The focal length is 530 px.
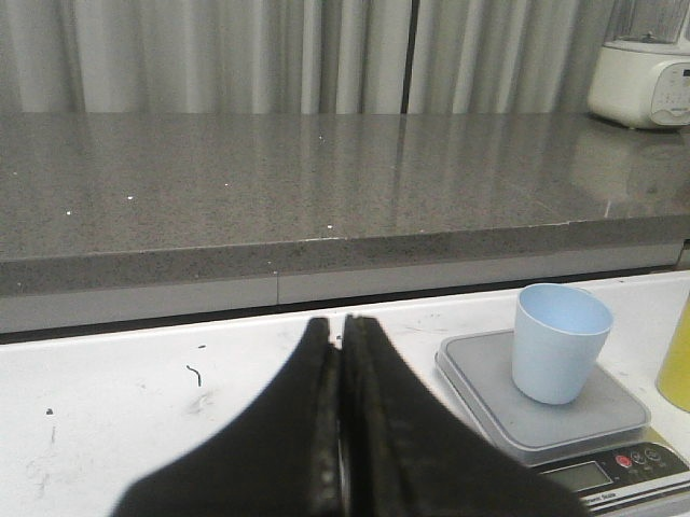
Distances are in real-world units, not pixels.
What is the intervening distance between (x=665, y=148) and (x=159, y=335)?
1022 millimetres

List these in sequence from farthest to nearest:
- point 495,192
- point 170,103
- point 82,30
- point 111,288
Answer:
point 170,103, point 82,30, point 495,192, point 111,288

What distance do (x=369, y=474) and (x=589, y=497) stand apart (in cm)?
39.9

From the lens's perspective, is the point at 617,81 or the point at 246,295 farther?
the point at 617,81

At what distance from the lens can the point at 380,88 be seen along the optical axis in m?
1.23

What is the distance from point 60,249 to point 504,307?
510 millimetres

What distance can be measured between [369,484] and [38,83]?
1196 mm

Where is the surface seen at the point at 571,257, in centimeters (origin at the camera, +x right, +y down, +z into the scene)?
(30.6, 3.2, 71.9)

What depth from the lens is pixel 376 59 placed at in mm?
1203

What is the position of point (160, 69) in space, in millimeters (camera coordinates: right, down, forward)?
(-388, -346, 1113)

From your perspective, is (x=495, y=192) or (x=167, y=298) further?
(x=495, y=192)

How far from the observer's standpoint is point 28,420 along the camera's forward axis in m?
0.46

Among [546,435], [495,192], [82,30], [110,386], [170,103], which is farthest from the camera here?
[170,103]

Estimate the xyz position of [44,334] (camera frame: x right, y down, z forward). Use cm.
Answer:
(-32.0, 10.6, 56.8)

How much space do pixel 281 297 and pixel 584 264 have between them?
0.42 meters

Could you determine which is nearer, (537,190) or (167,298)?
(167,298)

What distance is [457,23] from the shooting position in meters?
1.22

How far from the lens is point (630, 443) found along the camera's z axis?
442 millimetres

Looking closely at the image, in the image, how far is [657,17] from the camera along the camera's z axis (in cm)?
122.8

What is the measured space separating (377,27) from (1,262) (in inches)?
35.90

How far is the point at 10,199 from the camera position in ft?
2.15

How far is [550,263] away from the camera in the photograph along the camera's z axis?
28.10 inches

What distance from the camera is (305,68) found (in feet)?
3.80
